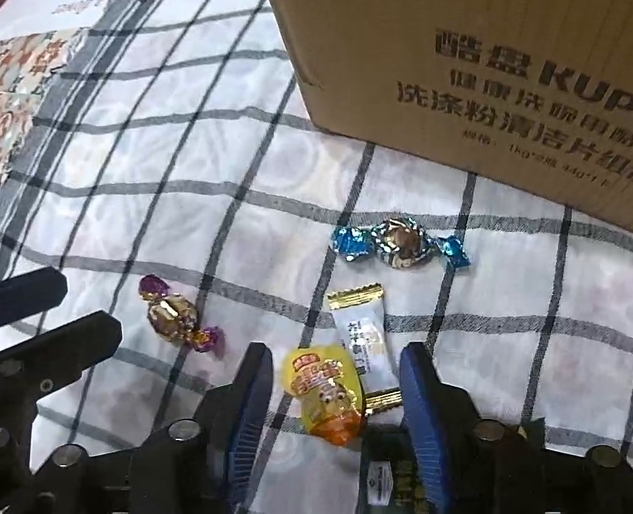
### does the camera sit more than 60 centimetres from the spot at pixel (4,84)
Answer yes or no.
No

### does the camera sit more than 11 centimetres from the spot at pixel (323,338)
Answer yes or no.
Yes

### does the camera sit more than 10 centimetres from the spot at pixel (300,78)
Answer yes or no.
Yes

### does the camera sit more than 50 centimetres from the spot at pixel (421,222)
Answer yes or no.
No

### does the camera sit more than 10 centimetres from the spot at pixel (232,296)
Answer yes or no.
Yes

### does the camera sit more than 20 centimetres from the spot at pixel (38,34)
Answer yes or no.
Yes

